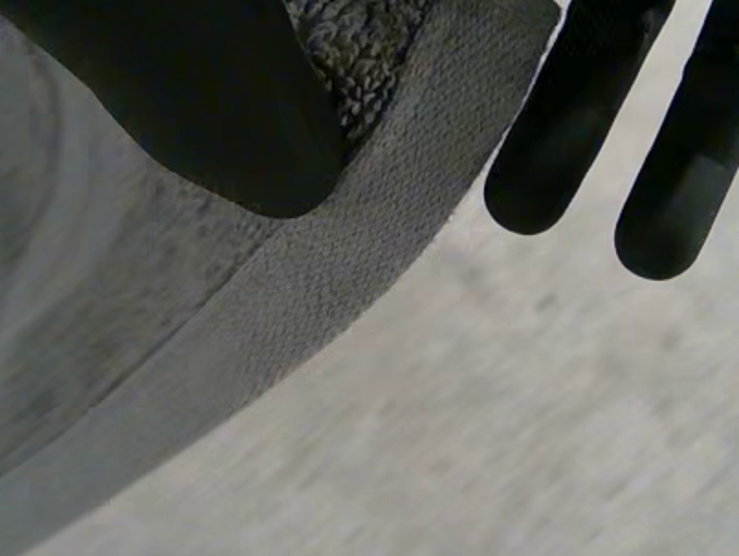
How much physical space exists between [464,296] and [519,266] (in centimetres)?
4.9

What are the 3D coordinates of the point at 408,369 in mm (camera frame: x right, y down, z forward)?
(29, 66, 529)

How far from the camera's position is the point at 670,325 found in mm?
546

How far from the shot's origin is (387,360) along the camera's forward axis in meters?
0.529

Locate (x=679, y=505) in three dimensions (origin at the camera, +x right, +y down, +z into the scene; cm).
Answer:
(23.2, 17.0, 52.6)

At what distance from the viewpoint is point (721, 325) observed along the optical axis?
54.9 cm

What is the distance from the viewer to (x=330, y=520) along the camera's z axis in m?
0.511

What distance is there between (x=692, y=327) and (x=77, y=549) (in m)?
0.467

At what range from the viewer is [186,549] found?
0.501 metres

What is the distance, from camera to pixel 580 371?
21.14 inches

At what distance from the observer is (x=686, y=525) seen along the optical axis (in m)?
0.524

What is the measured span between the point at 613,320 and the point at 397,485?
0.205m

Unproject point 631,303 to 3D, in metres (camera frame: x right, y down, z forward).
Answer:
(0.204, 0.020, 0.547)

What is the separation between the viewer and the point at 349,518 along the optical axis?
51.2 cm

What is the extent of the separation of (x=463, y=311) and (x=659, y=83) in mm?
256

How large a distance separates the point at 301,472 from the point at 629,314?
10.70 inches

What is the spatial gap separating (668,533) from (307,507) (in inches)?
10.47

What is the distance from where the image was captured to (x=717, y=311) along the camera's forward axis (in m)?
0.550
